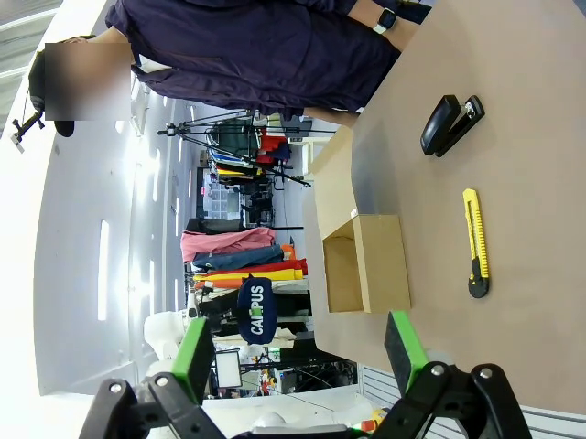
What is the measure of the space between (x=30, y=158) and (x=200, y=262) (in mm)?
1575

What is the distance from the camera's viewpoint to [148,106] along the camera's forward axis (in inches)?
202.73

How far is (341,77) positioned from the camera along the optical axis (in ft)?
2.311

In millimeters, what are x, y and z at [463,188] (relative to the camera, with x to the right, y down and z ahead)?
(240, -54, 426)

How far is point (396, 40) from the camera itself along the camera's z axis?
651mm

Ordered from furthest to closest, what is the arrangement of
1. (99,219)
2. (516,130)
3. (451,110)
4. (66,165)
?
(99,219), (66,165), (451,110), (516,130)

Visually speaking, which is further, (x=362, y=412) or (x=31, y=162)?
(x=31, y=162)

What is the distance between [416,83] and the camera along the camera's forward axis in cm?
51.9

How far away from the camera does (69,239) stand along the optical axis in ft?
8.220

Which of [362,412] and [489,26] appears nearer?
[489,26]

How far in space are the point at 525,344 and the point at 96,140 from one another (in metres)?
3.938

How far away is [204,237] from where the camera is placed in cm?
233.7

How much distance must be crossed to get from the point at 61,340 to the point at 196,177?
3677 mm

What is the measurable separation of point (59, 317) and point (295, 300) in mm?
1931

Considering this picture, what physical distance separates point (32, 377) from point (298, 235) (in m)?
4.042

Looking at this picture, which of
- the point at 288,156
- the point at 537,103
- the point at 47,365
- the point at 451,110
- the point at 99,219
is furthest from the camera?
the point at 288,156

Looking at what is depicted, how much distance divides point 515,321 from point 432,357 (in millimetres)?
201

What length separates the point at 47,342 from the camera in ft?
6.234

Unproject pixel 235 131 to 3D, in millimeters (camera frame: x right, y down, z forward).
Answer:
(-775, -1279, 4286)

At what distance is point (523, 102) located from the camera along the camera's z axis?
301mm

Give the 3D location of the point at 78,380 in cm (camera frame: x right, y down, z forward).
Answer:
(-188.8, 134.4, 226.3)

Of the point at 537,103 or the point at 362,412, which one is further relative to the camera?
the point at 362,412

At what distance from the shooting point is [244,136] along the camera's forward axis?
4387mm
